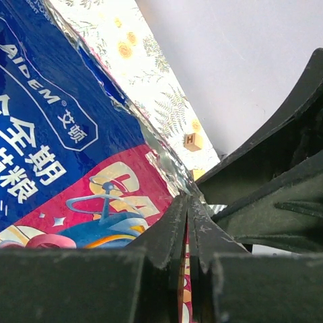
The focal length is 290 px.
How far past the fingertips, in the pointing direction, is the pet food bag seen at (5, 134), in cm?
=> Around 3.0 cm.
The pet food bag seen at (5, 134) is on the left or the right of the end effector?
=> Left.
